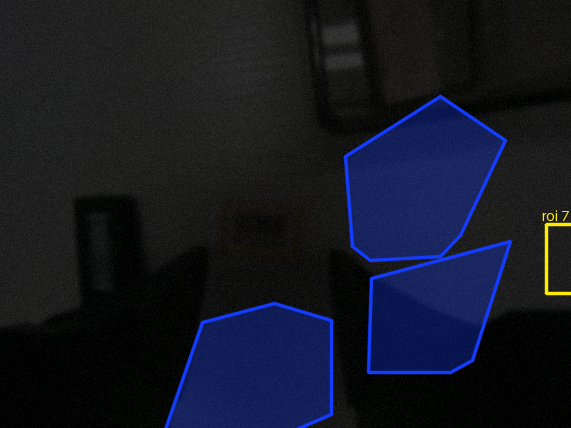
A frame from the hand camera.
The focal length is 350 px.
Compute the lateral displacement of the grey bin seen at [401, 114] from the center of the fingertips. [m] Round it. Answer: right: 0.05 m
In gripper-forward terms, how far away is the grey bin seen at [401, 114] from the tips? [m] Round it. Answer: about 0.04 m
